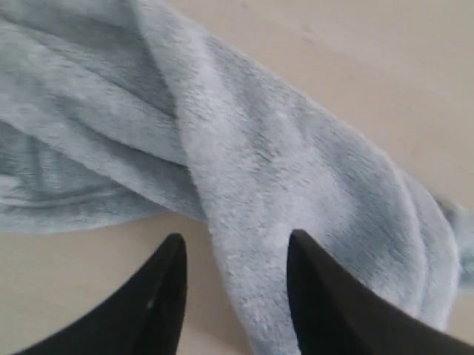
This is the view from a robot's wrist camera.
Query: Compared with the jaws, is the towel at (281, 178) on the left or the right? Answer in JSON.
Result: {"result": "right"}
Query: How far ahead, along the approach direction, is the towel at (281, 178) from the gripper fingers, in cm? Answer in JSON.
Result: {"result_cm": 8.3}
